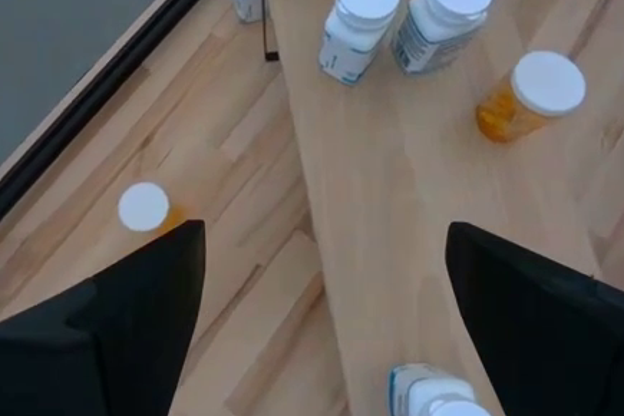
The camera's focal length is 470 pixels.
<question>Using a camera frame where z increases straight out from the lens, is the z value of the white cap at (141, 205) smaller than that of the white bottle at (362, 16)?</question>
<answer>No.</answer>
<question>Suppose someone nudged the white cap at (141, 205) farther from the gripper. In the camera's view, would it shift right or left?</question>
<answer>Left.</answer>
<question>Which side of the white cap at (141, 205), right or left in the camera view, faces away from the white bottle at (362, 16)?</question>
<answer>Left.</answer>
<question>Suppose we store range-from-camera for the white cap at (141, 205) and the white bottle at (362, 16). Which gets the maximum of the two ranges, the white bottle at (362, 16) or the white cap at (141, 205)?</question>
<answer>The white cap.</answer>
